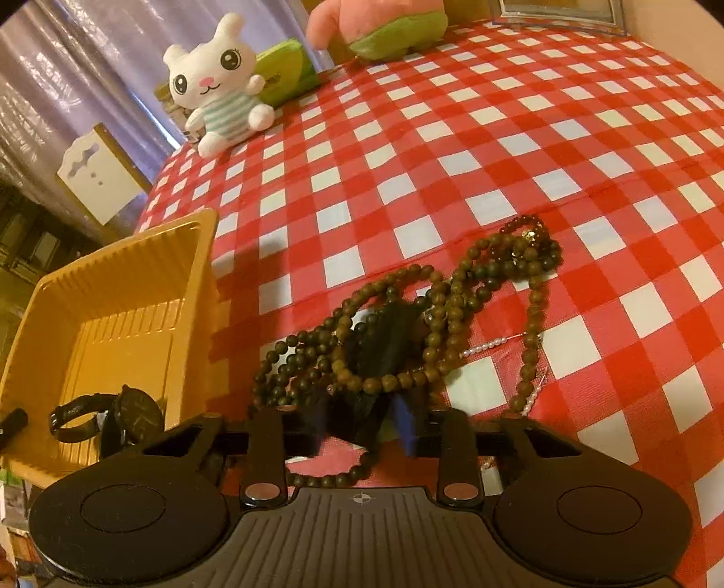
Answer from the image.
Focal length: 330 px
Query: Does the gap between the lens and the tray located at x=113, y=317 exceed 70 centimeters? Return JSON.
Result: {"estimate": false}
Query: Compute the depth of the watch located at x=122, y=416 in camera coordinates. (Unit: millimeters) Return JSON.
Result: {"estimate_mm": 175}
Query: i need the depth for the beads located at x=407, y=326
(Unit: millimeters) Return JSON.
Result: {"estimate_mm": 169}
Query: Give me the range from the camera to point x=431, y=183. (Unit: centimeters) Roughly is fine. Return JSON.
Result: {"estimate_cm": 24}
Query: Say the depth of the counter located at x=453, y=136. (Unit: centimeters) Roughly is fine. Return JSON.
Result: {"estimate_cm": 26}
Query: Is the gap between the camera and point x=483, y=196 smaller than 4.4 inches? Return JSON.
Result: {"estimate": false}
